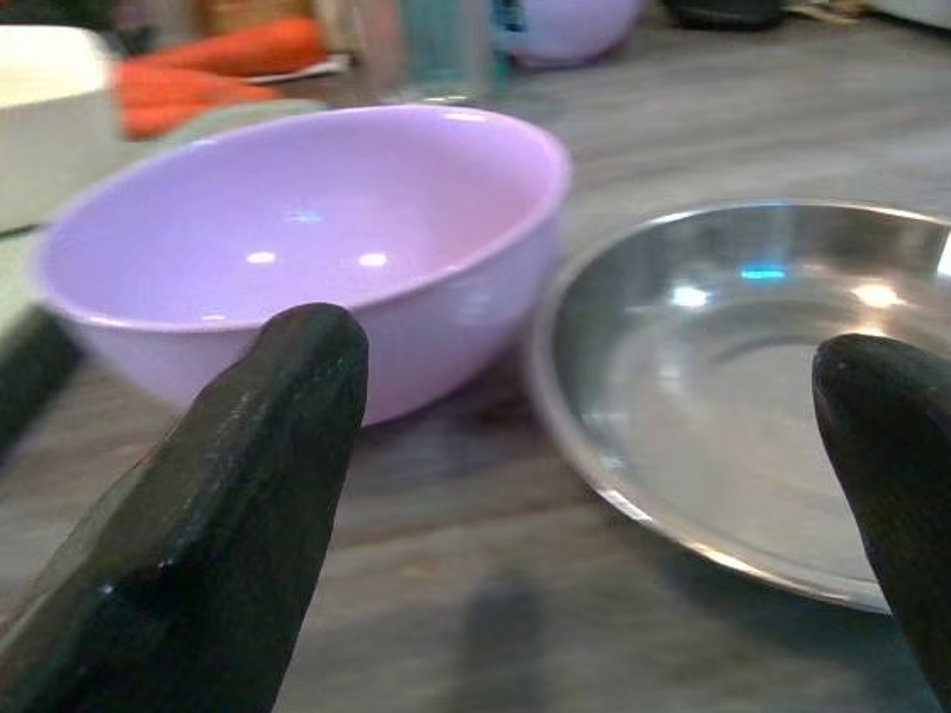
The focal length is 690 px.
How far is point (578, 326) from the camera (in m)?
0.197
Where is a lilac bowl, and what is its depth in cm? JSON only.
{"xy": [410, 216], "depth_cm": 24.9}
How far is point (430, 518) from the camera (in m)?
0.173
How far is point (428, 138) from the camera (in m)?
0.246
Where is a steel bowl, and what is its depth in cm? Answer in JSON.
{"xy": [676, 335], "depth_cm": 21.8}
